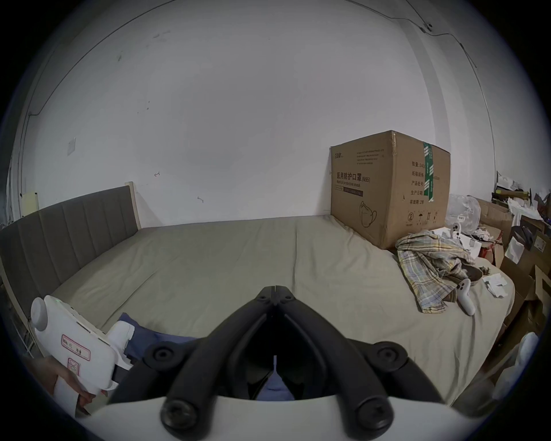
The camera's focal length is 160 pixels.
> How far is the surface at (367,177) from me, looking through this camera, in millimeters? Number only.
682
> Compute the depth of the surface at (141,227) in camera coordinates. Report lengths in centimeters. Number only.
103.0
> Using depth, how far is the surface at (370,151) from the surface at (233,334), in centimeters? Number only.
81.5
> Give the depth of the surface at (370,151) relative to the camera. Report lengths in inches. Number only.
24.6
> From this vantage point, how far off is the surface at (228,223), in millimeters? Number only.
1023
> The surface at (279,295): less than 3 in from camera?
Nope.
